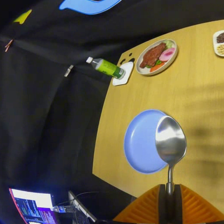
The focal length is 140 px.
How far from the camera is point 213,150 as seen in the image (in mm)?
246

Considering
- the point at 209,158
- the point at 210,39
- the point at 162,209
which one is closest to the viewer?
the point at 162,209

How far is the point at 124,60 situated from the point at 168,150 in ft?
2.578

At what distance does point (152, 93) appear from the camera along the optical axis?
1.598 feet

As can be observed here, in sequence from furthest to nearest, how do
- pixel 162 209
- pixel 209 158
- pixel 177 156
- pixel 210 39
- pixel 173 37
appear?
pixel 173 37
pixel 210 39
pixel 209 158
pixel 177 156
pixel 162 209

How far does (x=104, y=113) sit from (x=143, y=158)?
0.386m

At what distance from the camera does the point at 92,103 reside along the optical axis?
1155 millimetres

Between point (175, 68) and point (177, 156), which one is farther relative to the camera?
point (175, 68)

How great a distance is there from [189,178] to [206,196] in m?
0.071

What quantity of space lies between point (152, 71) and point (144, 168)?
1.325 ft

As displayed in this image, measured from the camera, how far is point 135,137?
462mm

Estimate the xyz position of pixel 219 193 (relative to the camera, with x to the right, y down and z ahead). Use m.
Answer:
(0.217, 0.206, 0.194)

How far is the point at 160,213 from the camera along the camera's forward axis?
0.070 metres

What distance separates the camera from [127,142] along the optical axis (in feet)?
1.531

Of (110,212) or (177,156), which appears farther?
(110,212)

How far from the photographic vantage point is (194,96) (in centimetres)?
34.2

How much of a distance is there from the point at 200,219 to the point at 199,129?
297mm

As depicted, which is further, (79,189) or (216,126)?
(79,189)

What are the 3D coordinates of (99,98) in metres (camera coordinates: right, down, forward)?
(-0.112, -0.125, 1.177)

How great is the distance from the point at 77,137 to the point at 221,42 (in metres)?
1.081

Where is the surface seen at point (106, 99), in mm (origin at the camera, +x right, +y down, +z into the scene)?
(-31, -77, 771)

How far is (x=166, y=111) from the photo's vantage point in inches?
16.08

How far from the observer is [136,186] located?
40.9 cm
